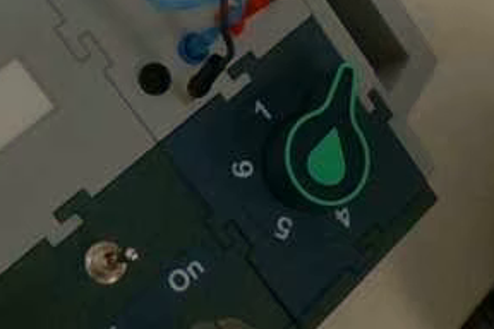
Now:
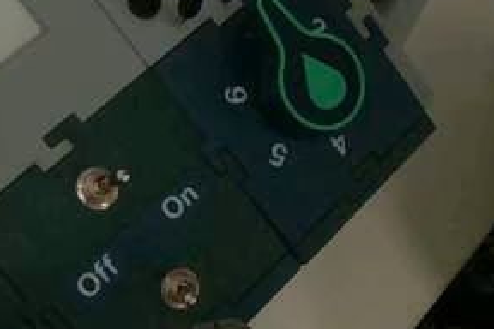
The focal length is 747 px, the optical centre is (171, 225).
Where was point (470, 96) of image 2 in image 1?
[471, 157]
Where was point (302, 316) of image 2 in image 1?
out of view
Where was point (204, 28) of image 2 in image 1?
[213, 103]
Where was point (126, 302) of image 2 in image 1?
out of view
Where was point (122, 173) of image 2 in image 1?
[131, 249]
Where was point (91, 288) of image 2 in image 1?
out of view
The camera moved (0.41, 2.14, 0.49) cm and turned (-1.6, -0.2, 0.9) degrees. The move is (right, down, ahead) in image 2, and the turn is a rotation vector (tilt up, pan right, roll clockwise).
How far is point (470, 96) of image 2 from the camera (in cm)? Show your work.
In image 1: (471, 157)
Lens distortion: small
Without the rotation = (471, 157) rotated by (1.6, 0.2, -0.9) degrees = (474, 131)
Shift in y = 131 - 96 = 35 px
Pixels from centre = 131 - 225 = -94 px
Depth = (focal length * move down - pixels from centre * move ahead) / shift = (747 * 2.14 - (-94) * 0.49) / 35 = (1598.58 - (-46.06)) / 35 = 1644.64 / 35 = 47.0 cm
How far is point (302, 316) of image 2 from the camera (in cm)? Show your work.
In image 1: out of view, so can't triangulate
Estimated depth ≈ 42.0 cm
